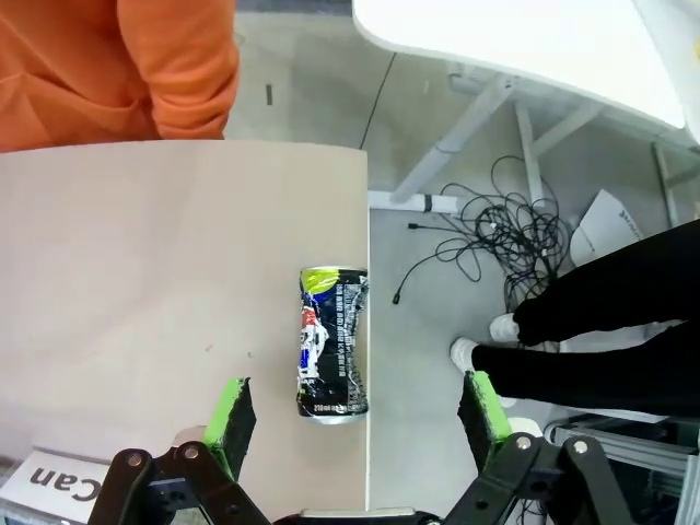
Input: How far back from the lens is point (590, 89)? Measure in inches.
Output: about 17.4 inches
Input: Estimate the camera's range to point (34, 398). Measure in inches.
Output: about 10.3 inches
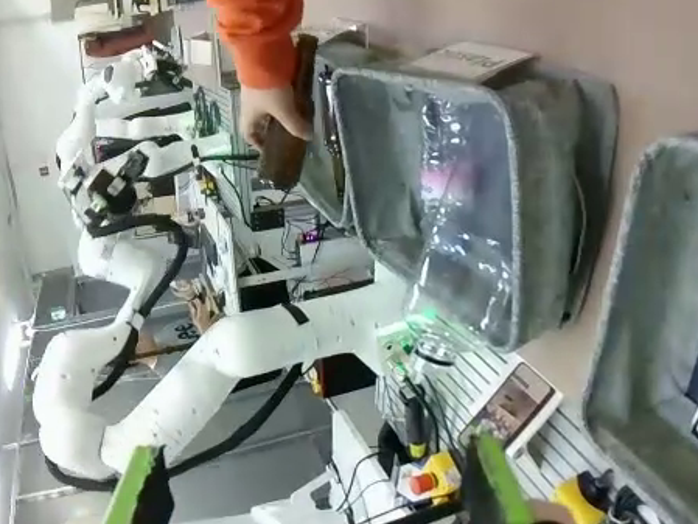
Input: How far back from the lens is point (566, 479)? Measure in inches.
Output: about 27.7 inches
Input: Estimate the camera's range to point (38, 520). Measure in inches.
Output: about 109.9 inches
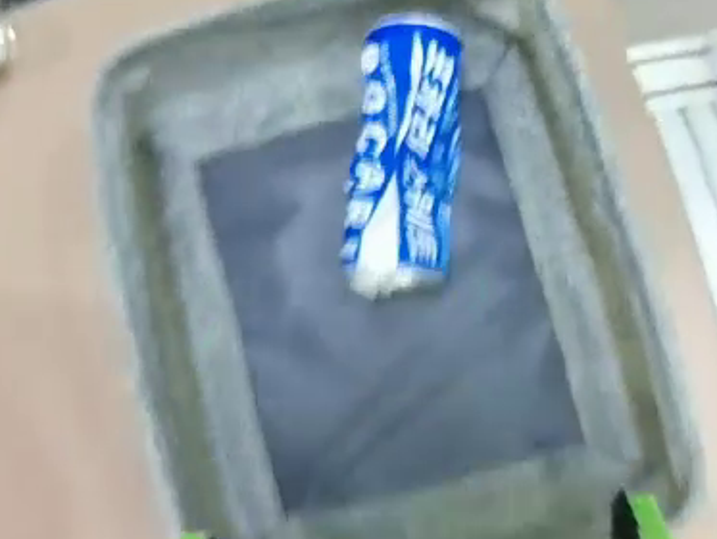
Input: How far back from the lens is point (95, 464)? Measure in inches.
Output: about 14.2 inches
Input: Estimate the camera's range to point (483, 183). Measure in inches.
Output: about 14.3 inches
